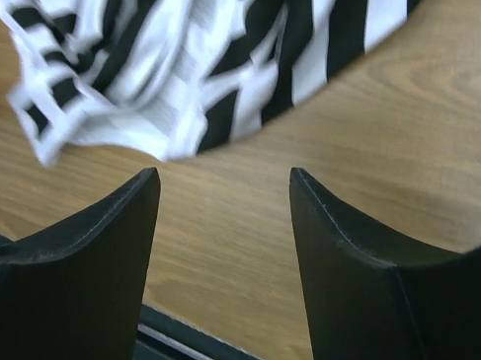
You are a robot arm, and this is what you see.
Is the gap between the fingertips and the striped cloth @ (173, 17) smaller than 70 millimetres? No
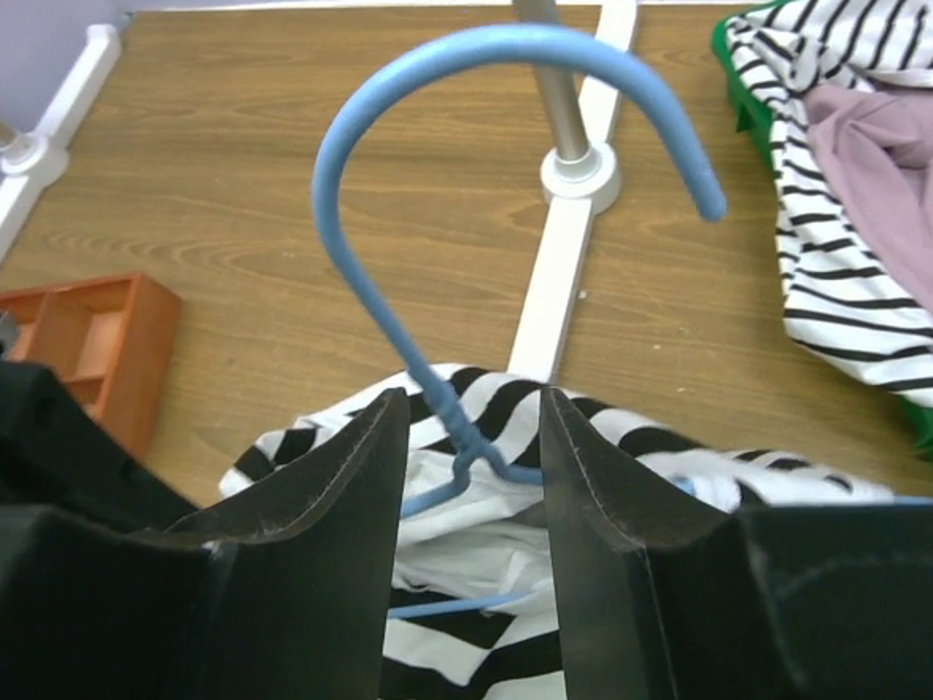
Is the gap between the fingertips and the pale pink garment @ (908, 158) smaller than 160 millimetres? No
